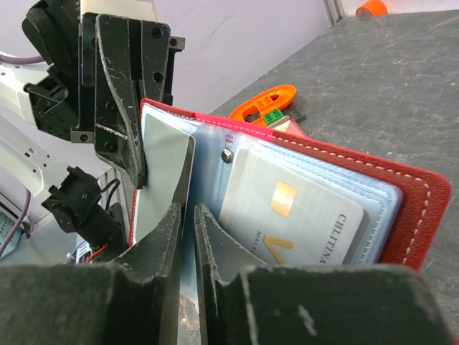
Question: Is a small rightward camera yaw a good way to centre the card holder at pixel (424, 186)?
Answer: yes

Question: To get rid of the part of the card holder at pixel (424, 186) with a single half-width crop, which side should I cut away, left or right?
Answer: right

